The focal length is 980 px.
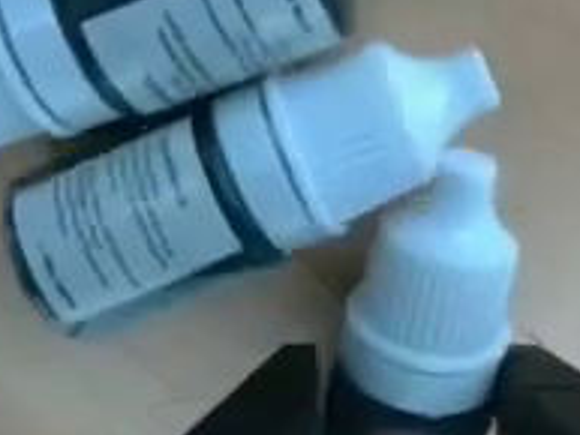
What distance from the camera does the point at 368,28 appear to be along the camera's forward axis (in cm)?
9.9

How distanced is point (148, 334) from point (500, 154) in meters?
0.046

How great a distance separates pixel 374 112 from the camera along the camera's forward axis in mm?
88

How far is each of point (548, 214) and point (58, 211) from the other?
52 mm

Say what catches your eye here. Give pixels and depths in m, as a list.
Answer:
- white cap [428,298]: 0.096 m

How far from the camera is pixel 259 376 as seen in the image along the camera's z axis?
0.313ft

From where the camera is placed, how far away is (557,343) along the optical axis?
0.115m

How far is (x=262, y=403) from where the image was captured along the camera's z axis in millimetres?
90

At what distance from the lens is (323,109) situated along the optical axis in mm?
88

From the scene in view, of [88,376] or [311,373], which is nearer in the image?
[311,373]

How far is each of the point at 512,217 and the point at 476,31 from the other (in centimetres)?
2.2

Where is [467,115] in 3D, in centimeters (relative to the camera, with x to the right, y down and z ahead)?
(1.7, -1.0, 9.3)

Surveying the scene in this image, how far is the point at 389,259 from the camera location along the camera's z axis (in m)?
0.097

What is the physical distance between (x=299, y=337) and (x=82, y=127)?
0.039 m

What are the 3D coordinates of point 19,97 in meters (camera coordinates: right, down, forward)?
(-0.024, -0.011, 0.088)

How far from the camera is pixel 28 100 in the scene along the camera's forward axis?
8.8 cm
